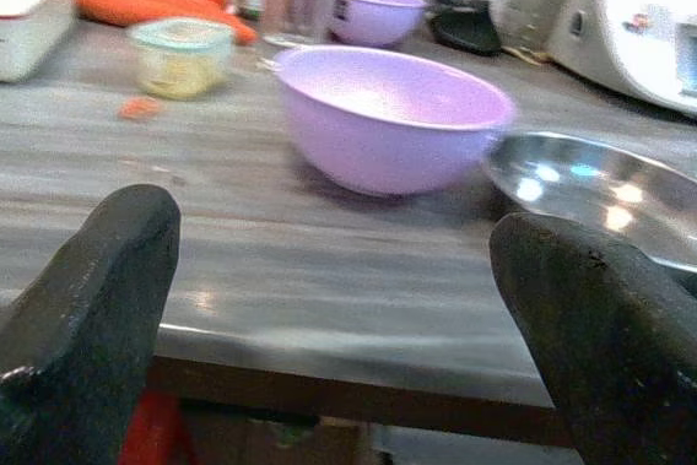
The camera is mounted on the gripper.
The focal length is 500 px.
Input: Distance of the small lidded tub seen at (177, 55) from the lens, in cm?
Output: 36.9 cm.
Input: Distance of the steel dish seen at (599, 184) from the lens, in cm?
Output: 32.9 cm.
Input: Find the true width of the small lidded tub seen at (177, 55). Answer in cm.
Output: 7.8 cm.
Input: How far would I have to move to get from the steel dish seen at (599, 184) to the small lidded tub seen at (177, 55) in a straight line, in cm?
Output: 30.8 cm.
